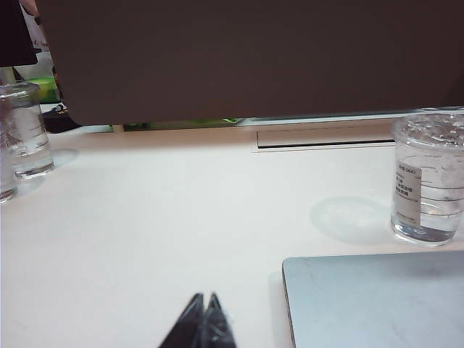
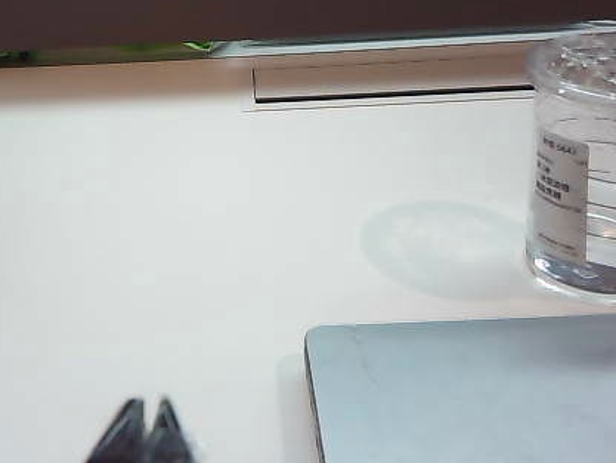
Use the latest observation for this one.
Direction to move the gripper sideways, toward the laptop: right.
